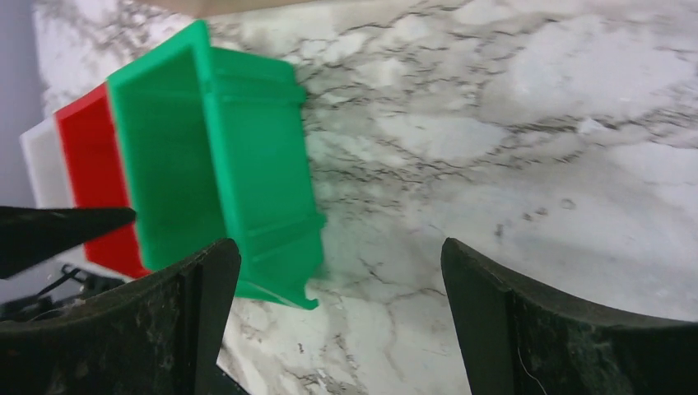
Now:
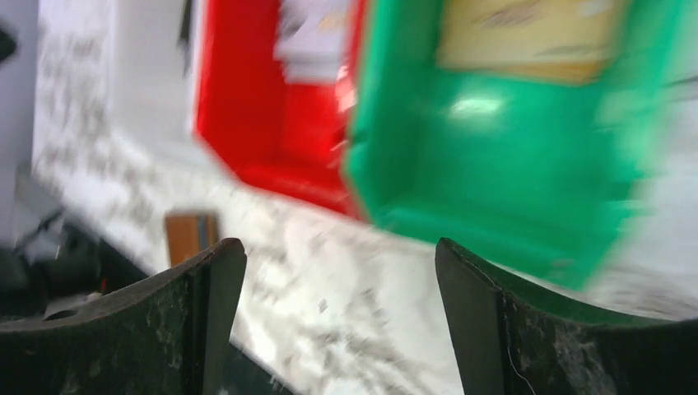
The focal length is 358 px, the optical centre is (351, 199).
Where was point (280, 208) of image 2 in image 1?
hidden
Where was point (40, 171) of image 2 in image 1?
hidden
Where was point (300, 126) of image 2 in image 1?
hidden
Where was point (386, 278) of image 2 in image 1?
[352, 324]
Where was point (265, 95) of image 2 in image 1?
hidden
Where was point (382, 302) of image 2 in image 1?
[351, 348]
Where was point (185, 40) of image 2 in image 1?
hidden
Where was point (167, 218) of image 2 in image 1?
hidden
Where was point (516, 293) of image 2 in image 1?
on the gripper
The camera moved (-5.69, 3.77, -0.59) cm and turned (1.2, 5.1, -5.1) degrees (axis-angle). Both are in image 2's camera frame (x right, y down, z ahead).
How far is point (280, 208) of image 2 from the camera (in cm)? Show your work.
Same point in image 1: hidden, so can't triangulate
Depth ≈ 31.3 cm
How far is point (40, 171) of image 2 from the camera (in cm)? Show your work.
Same point in image 1: hidden, so can't triangulate
Depth ≈ 57.0 cm
